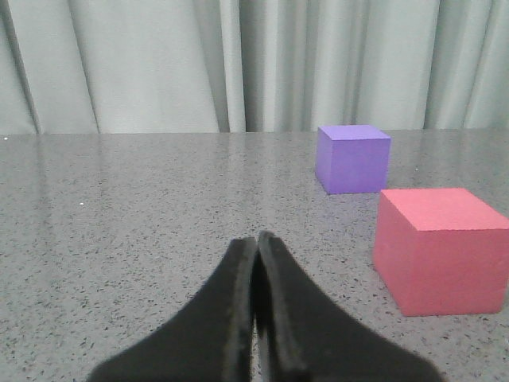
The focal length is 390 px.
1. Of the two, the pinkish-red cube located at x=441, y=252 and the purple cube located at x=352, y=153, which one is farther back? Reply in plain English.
the purple cube
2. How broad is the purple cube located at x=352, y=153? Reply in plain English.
It measures about 8.0 cm.
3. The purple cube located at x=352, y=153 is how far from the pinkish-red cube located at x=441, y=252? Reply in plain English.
About 18.4 cm.
